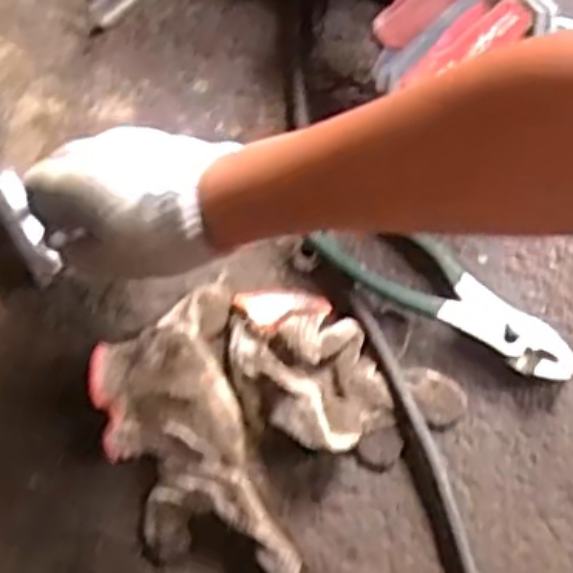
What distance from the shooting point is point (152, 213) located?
0.503 metres

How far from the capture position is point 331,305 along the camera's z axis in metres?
0.601

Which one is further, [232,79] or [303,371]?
[232,79]

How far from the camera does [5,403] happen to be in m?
0.615

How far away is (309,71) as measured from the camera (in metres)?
0.644

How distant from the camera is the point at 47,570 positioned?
0.595m

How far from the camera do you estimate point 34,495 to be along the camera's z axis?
603 millimetres

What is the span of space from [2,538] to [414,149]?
0.373 meters

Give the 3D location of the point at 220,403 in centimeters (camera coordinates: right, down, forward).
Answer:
(-4.0, 7.2, 59.1)

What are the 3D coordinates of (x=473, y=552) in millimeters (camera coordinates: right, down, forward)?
(115, 160, 567)

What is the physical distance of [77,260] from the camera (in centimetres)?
58.6

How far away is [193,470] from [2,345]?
152mm

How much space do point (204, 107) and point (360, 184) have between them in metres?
0.245

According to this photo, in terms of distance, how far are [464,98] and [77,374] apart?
346 millimetres

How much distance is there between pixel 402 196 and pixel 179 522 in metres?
0.272

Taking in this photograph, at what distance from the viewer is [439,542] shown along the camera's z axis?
575 millimetres

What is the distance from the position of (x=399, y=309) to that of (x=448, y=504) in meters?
0.123

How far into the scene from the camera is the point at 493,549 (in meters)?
0.563

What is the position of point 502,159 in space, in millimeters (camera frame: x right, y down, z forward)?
(94, -55, 383)
